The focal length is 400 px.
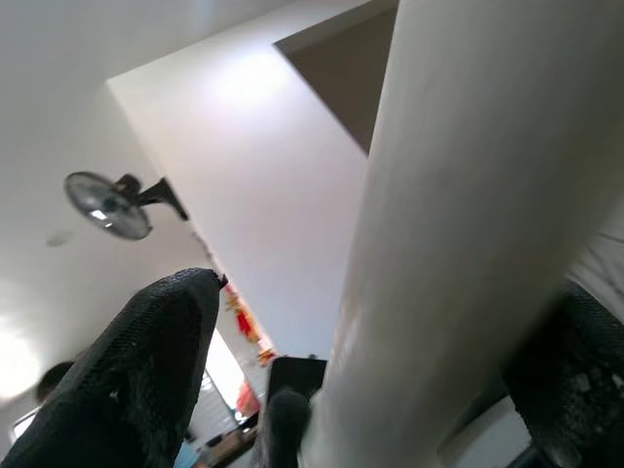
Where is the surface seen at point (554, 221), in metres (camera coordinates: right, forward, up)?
(0.029, 0.048, 0.001)

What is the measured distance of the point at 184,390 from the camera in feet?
0.251

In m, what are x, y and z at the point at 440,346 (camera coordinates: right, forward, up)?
(0.020, 0.063, -0.018)

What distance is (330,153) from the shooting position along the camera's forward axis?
2.812 ft

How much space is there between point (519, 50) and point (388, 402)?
0.060 m

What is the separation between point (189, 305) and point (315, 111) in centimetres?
86.8

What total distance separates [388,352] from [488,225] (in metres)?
0.028

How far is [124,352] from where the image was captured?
0.213ft

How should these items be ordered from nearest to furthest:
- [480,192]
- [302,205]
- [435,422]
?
[480,192] < [435,422] < [302,205]

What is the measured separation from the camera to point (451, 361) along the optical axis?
6.5 centimetres

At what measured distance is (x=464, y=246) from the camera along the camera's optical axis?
0.054 metres

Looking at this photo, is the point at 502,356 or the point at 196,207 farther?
the point at 196,207

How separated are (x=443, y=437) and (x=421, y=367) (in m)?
0.020

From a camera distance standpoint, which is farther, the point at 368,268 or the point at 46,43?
the point at 46,43

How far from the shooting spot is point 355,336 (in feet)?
0.235

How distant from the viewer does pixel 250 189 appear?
84.0 cm

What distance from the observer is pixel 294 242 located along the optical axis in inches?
31.73
